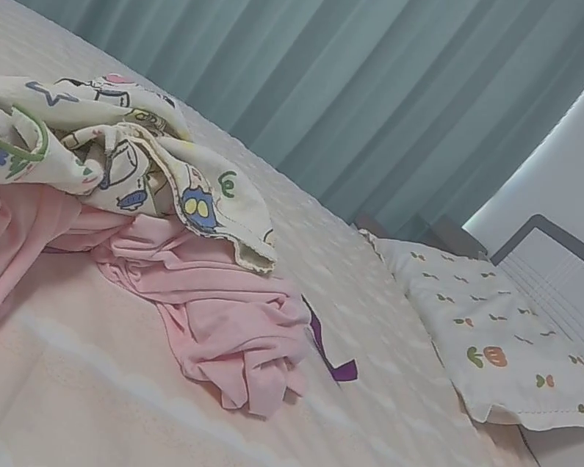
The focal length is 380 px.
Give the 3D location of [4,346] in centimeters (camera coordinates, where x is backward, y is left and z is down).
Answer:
(-13.3, 12.7, 4.9)

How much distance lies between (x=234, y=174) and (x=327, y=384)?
200 mm

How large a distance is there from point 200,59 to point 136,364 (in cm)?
131.1

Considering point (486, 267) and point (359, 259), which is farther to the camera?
point (486, 267)

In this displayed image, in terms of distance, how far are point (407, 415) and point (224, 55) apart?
1.246 metres

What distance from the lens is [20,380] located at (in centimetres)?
12.8

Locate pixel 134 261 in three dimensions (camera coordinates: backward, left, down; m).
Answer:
(-0.237, 0.102, 0.017)

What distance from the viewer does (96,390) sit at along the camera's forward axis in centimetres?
15.6

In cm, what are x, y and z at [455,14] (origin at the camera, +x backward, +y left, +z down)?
(-130.4, -61.4, -75.9)

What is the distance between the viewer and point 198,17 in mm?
1232

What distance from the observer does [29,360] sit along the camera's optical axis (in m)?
0.138

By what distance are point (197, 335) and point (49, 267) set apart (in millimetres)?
101

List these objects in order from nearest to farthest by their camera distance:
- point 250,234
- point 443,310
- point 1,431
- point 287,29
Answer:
point 1,431 < point 250,234 < point 443,310 < point 287,29

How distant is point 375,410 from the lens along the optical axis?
371mm

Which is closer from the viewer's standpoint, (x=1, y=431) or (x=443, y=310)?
(x=1, y=431)

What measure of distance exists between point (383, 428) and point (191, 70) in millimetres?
1289

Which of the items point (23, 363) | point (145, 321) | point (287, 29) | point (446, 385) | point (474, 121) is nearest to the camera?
point (23, 363)

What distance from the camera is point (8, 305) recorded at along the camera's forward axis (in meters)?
0.150

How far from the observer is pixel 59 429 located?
0.413ft

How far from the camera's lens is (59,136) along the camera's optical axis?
177 mm

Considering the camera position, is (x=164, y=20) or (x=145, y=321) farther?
(x=164, y=20)

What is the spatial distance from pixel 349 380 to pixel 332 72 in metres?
1.223

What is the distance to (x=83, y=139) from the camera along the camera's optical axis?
0.177 m
